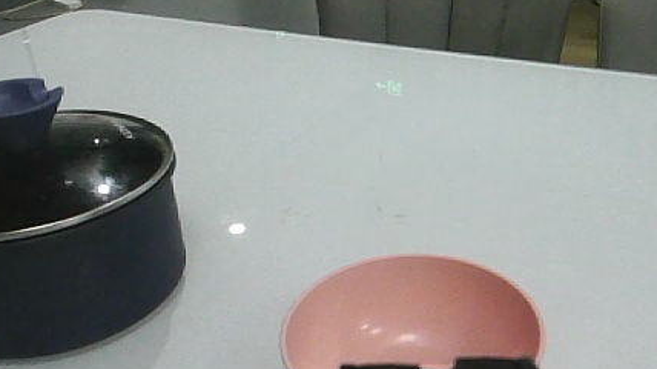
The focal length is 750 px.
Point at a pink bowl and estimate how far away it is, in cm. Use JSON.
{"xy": [425, 312], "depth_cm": 44.1}
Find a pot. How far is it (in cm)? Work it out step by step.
Pixel: (60, 248)
Opposite edges: (59, 89), (59, 351)
Apparent size = 351 - 89 = 262 px
Physical size ≈ 15.6 cm
Depth = focal length * physical size / apparent size = 750 * 15.6 / 262 = 44.7 cm
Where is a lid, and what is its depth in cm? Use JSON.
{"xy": [102, 159], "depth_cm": 47.4}
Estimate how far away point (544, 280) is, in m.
0.519
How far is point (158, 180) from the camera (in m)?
0.456
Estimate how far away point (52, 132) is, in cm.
48.8
